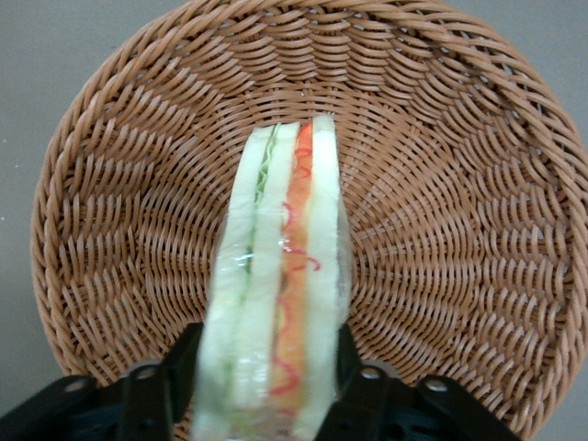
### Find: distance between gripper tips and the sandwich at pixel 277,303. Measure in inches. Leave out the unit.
1.6

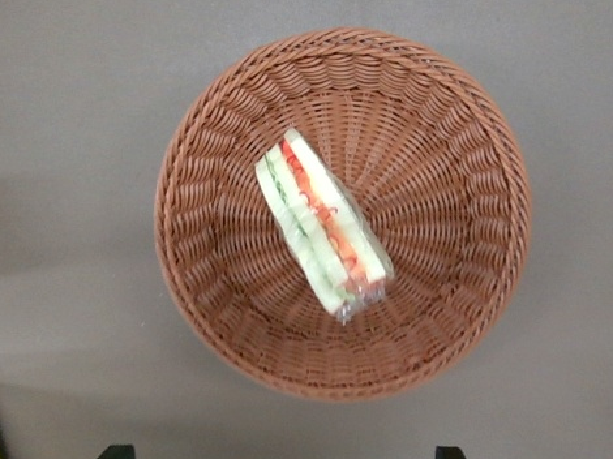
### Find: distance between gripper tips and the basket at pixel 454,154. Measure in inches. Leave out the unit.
12.7

